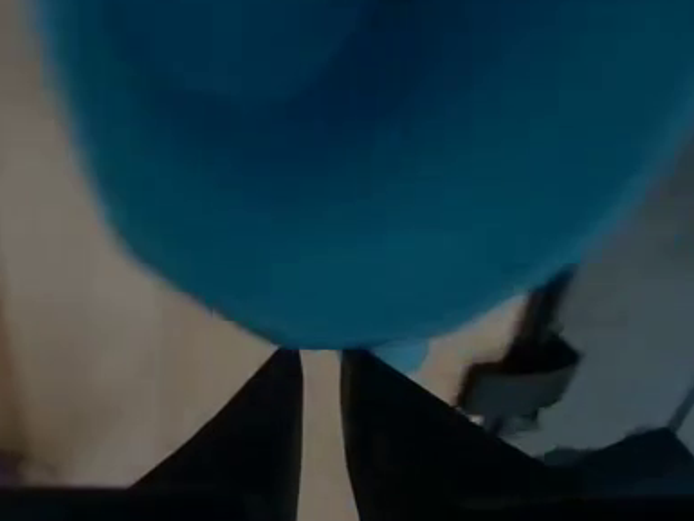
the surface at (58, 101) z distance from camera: 14.1 centimeters
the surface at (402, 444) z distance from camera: 7.1 centimeters
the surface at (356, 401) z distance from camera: 9.0 centimeters
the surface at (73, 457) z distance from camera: 20.0 centimeters
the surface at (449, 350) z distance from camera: 25.2 centimeters
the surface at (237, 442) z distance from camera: 6.6 centimeters
